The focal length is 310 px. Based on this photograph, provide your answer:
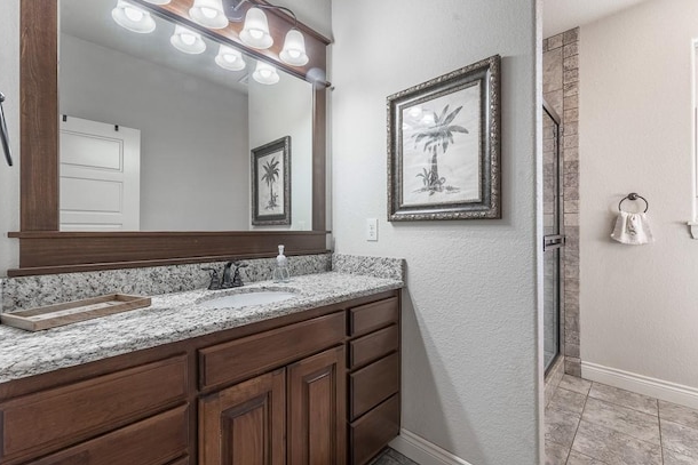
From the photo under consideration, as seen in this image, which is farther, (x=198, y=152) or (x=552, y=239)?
(x=552, y=239)

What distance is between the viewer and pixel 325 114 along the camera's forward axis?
2031 mm

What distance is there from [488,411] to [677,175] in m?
2.08

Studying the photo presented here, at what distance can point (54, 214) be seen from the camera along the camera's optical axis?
3.67 feet

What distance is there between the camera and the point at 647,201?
218cm

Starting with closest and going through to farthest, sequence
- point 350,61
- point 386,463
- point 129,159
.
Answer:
point 129,159
point 386,463
point 350,61

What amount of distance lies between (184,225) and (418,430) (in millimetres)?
1554

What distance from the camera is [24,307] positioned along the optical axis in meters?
1.02

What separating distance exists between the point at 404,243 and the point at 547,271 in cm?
121

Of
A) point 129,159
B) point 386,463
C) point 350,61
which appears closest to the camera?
point 129,159

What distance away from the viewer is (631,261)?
7.35ft

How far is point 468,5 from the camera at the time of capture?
1424 millimetres

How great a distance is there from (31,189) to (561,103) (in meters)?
3.29

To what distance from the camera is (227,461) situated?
3.09 ft

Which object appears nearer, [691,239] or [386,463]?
[386,463]

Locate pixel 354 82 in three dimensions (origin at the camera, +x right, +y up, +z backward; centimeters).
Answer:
(3, 92, -192)

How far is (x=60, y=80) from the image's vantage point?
114cm

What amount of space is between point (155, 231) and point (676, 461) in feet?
8.99

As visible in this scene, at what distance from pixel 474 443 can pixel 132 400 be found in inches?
54.5

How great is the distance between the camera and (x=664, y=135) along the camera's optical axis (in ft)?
6.90

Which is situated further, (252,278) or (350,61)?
(350,61)

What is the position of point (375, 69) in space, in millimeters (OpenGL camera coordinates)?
(155, 939, -1792)

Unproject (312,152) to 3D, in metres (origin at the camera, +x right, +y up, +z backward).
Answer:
(-0.23, 0.51, -1.98)
